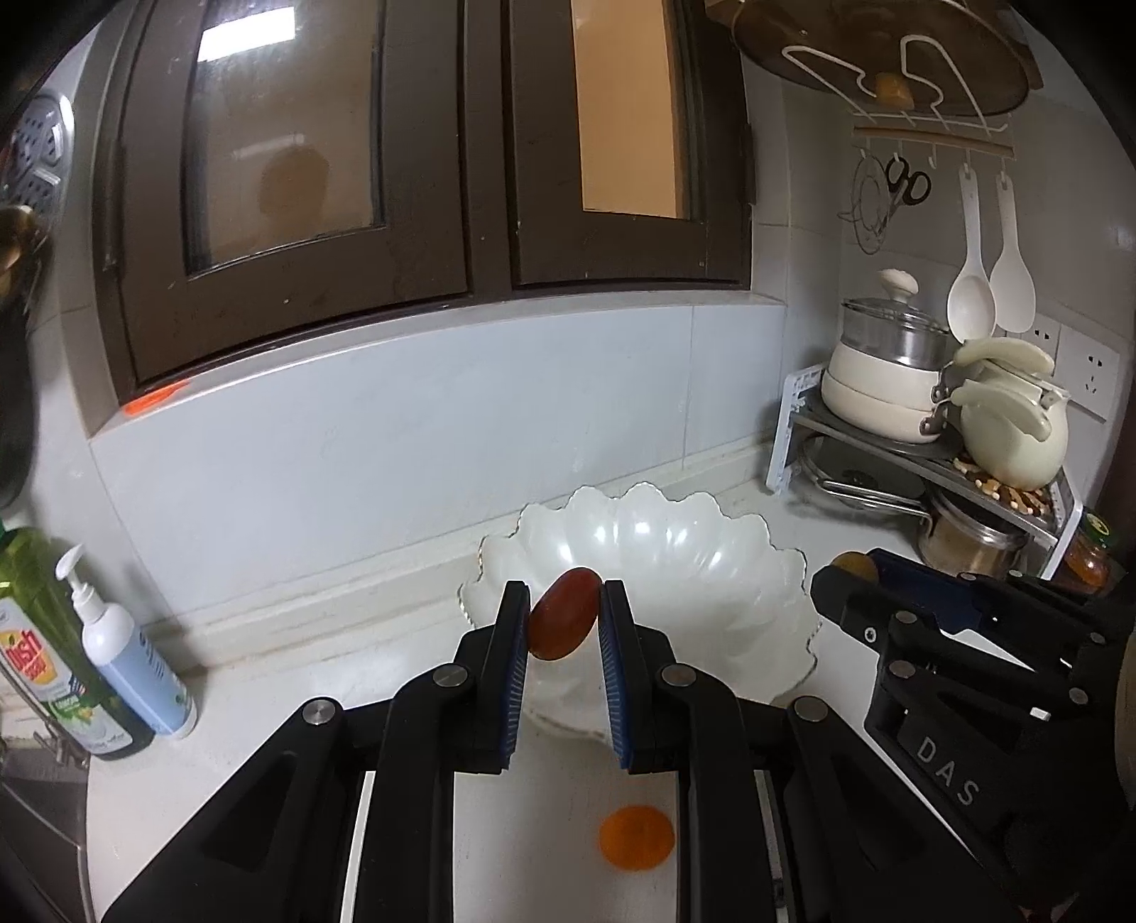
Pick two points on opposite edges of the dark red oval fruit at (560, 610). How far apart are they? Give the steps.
Physical size ≈ 1.6 cm
Edge pixels: (541, 596), (589, 633)
Size in pixels = sqrt((589 - 541)^2 + (633 - 596)^2) = 61 px
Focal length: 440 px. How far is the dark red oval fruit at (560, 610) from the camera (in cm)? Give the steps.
Depth = focal length * physical size / size in pixels = 440 * 1.6 / 61 = 11.5 cm
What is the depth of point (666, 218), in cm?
44.0
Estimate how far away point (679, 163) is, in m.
0.433
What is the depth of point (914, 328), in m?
0.339
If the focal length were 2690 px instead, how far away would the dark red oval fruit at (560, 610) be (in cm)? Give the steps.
Depth = focal length * physical size / size in pixels = 2690 * 1.6 / 61 = 70.6 cm
